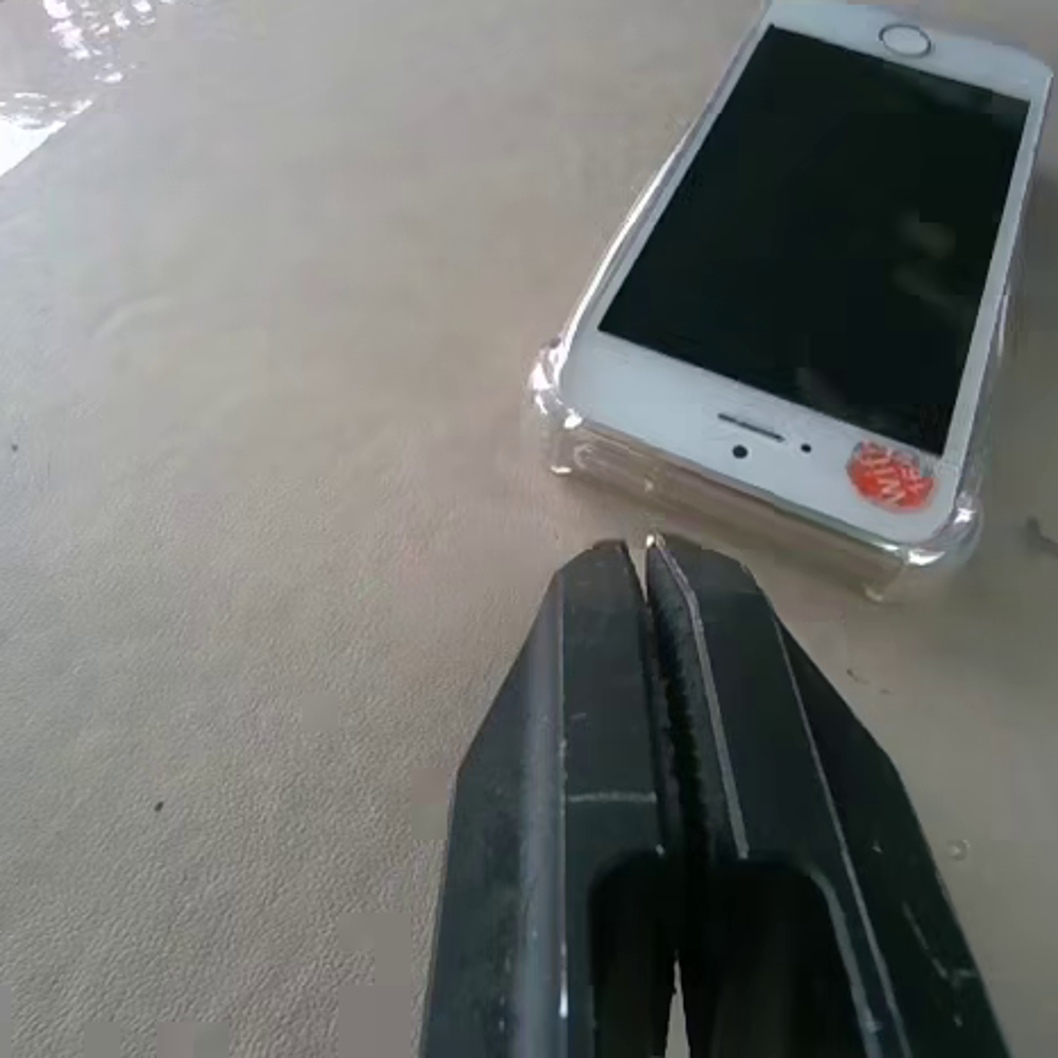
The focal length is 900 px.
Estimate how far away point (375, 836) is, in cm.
9.4
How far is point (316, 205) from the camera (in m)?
0.151
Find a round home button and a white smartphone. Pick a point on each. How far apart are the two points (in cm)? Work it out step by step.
Round home button: at (907, 42), depth ≈ 17.5 cm
White smartphone: at (786, 330), depth ≈ 13.1 cm
Offset in the image plane ≈ 7.4 cm
Depth offset = 17.5 - 13.1 = 4.4 cm
Total distance = sqrt(offset in the image plane^2 + depth offset^2) = sqrt(7.4^2 + 4.4^2) = 8.6 cm
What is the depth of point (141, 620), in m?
0.109
